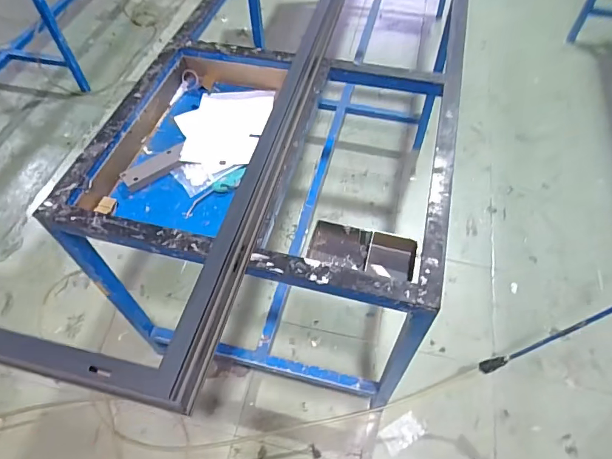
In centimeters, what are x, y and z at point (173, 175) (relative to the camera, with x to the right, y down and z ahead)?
(-31.6, -13.0, 100.6)

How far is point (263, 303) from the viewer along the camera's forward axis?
5.186 feet

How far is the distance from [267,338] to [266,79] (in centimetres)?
78.2

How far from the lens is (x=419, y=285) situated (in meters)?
0.735

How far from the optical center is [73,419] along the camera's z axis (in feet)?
4.467

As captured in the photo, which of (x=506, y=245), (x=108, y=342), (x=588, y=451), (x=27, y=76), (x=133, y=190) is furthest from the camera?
(x=27, y=76)

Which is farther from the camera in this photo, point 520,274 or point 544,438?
point 520,274

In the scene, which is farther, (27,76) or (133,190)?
(27,76)

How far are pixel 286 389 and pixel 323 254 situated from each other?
2.371 feet

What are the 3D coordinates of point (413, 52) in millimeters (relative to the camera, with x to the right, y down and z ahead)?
(615, -1011, 2397)

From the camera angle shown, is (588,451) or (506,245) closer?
(588,451)

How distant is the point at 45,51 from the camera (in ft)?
7.428

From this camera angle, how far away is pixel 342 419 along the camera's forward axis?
1.316 metres

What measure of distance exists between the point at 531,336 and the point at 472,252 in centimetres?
38.7

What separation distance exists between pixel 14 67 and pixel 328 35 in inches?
80.94

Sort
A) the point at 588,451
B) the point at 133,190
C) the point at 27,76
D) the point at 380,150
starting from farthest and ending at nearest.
the point at 27,76 → the point at 380,150 → the point at 588,451 → the point at 133,190

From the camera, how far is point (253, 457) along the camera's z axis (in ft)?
4.244

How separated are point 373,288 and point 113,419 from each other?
1.093m

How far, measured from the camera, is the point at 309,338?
1.512 m

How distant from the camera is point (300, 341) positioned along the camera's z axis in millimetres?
1504

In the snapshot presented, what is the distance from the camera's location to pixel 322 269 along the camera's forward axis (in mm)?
757

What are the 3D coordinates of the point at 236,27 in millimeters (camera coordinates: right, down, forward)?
(-429, -1250, 2592)

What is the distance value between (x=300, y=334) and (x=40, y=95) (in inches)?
76.48
